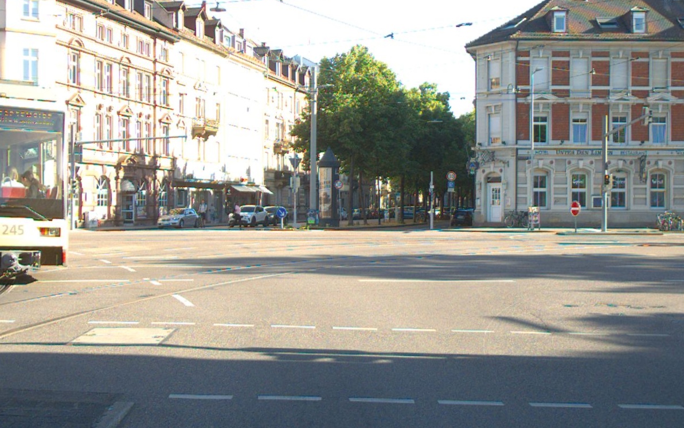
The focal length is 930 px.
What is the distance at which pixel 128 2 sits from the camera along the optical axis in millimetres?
71417

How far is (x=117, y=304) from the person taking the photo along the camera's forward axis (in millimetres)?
12407

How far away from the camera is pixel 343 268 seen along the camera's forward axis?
19068 millimetres

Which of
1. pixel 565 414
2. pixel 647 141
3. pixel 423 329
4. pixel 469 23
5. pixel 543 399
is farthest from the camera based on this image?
pixel 647 141

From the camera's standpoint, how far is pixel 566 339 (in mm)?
10216

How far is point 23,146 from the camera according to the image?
19.7 metres

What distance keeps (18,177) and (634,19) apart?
161ft

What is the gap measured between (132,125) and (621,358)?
208 ft

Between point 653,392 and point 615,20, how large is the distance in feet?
182

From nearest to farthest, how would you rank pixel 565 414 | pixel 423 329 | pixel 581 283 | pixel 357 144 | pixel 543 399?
pixel 565 414, pixel 543 399, pixel 423 329, pixel 581 283, pixel 357 144

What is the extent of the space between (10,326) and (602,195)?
46935 millimetres

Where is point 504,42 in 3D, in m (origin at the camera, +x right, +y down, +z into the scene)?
(10.12, -10.17, 57.63)

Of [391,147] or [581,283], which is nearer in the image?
[581,283]

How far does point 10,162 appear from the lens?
19.6 m

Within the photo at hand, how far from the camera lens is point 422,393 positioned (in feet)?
24.1

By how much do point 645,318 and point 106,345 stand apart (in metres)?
7.02

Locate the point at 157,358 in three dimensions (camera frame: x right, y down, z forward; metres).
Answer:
(-1.68, 1.25, 8.41)

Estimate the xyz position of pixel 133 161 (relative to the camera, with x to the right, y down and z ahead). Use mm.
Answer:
(-15550, -3727, 68852)

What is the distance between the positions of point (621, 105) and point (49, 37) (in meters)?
36.2

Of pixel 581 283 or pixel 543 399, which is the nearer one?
pixel 543 399

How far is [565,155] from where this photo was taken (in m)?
58.2

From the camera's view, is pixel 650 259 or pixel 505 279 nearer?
pixel 505 279

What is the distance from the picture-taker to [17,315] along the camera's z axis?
36.8 feet
